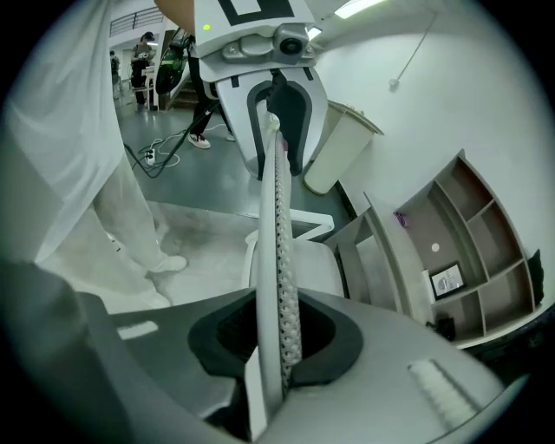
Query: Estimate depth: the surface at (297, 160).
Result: ~0.12m.
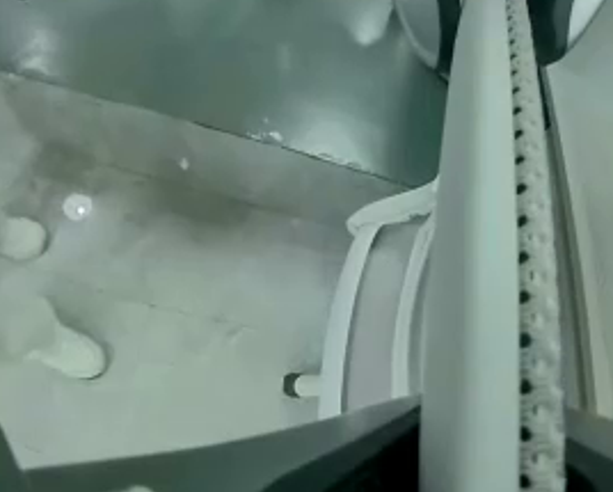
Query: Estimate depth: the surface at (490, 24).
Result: ~0.08m.
